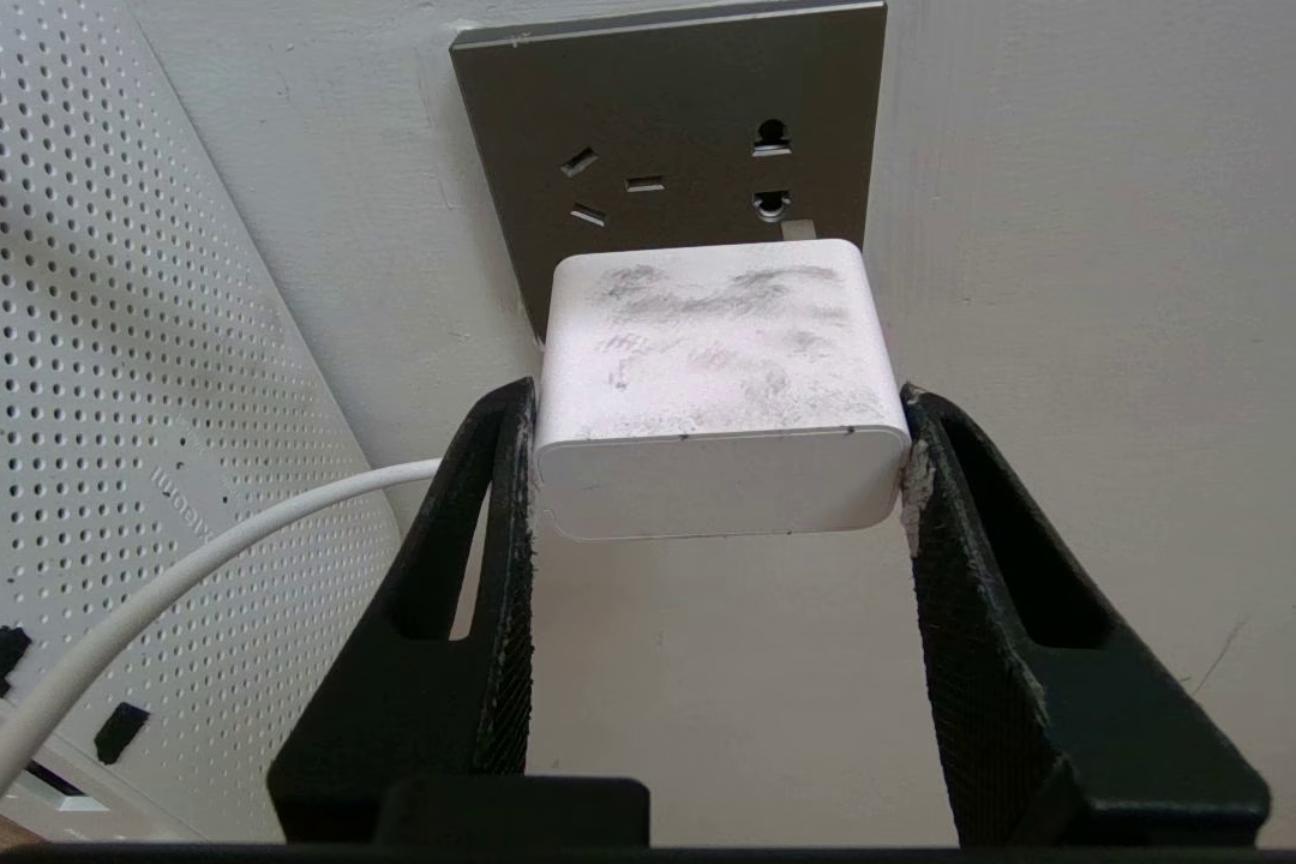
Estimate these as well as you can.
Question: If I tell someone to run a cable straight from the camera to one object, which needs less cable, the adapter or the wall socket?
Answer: The adapter.

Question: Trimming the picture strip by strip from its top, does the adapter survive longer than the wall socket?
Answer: Yes.

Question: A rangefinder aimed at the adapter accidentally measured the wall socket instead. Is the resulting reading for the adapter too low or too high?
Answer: Too high.

